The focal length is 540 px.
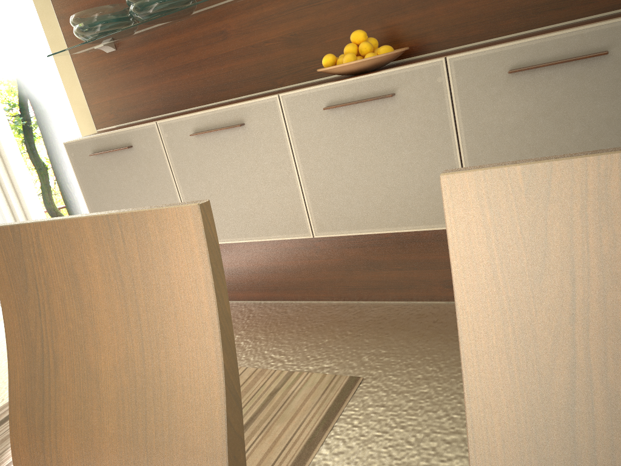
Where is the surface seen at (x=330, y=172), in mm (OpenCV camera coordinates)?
(73, -224, 1992)

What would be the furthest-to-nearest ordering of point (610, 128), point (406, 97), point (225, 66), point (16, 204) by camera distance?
point (16, 204) > point (225, 66) > point (406, 97) > point (610, 128)

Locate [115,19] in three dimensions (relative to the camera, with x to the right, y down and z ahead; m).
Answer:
(-0.84, -0.92, 2.31)

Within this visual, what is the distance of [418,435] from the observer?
1.62 metres

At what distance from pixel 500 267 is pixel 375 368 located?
170 cm

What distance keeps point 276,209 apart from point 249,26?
80cm

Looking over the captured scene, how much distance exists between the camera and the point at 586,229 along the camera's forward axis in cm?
36

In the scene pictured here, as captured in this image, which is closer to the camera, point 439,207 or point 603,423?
point 603,423

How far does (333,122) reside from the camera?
6.27ft

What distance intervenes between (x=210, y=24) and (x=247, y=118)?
0.61m

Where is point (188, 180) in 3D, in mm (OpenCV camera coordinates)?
(-522, -225, 2310)

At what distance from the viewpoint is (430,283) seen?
237 cm

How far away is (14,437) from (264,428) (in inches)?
48.1

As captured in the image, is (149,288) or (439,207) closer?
(149,288)

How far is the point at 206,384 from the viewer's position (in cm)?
53

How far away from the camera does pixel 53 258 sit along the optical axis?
0.62 meters

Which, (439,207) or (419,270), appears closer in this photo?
(439,207)

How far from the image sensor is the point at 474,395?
0.41 m

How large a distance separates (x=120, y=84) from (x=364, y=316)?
1681 millimetres

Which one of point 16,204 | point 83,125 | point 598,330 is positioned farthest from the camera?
point 16,204

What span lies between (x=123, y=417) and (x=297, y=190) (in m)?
1.55

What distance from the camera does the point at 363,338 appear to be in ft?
7.36

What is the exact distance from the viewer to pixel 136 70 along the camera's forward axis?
2.65 m
